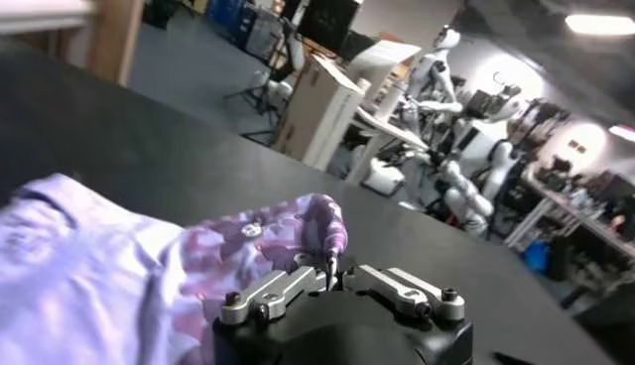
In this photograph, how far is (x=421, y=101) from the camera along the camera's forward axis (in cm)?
286.0

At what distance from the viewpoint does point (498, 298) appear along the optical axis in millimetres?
564

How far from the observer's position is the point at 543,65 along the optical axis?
633.9cm

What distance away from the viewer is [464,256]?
25.47 inches

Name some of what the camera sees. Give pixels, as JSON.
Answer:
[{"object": "mottled fabric", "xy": [269, 227]}]

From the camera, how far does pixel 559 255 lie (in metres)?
3.37

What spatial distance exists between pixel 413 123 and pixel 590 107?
18.261ft

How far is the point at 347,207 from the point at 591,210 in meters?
3.86

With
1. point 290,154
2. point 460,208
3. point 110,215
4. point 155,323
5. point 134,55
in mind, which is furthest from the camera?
point 134,55

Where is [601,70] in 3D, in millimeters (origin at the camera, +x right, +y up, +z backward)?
(5165, 2045, -5872)

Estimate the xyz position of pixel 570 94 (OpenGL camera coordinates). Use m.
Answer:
(4.870, 1.712, -6.226)

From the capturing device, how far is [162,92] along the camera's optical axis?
267.6 cm

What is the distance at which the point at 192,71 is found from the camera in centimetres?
350.2

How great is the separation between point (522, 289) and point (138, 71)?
3.13 metres

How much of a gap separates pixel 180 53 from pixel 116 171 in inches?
160.06

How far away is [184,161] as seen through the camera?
1.442 ft

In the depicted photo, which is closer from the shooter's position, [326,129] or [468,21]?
[326,129]

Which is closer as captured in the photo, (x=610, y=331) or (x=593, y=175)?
(x=610, y=331)
